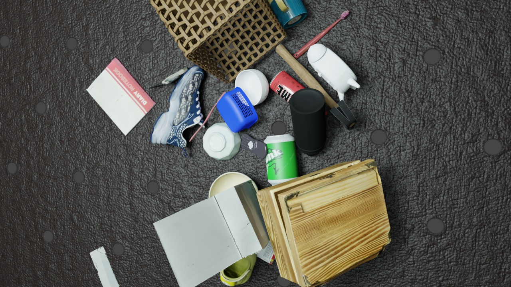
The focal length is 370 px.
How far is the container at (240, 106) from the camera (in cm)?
104.6
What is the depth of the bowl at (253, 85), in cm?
104.6
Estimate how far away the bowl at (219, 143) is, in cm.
108.6
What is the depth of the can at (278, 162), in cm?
103.0
